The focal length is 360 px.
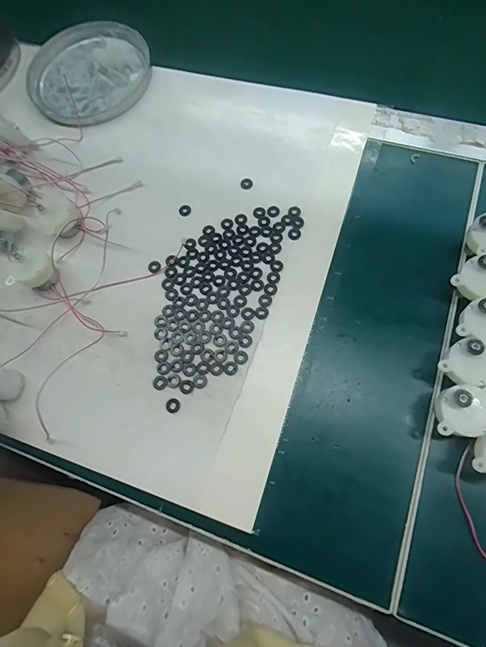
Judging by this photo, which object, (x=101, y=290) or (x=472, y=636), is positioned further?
(x=101, y=290)

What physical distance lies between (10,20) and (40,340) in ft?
1.28

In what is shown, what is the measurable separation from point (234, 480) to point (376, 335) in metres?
0.15

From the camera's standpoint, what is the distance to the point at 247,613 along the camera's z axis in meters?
0.31

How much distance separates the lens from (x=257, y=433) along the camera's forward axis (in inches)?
10.21

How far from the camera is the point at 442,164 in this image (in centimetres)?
31.9

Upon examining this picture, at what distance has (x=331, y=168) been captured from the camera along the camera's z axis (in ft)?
1.06

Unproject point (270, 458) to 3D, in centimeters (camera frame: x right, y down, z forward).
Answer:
(1.9, 9.4, 25.3)

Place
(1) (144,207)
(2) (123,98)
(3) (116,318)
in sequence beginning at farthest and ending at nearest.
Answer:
(2) (123,98), (1) (144,207), (3) (116,318)

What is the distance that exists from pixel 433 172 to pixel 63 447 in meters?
0.38

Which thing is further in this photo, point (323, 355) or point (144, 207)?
point (144, 207)

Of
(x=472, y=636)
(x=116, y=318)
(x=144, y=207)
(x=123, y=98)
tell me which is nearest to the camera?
(x=472, y=636)

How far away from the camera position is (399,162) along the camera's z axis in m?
0.32

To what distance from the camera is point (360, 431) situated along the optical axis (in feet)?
0.83

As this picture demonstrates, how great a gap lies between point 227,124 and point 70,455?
0.32 m

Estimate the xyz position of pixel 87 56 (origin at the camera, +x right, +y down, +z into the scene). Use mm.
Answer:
(-171, -293, 398)

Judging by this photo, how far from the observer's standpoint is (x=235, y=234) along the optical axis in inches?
12.21

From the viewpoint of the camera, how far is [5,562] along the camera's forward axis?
344 mm

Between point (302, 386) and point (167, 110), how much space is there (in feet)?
0.96

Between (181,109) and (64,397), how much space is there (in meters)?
0.29

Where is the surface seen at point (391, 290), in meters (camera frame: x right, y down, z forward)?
(0.116, -0.025, 0.283)

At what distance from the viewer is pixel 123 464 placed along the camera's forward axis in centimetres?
25.7
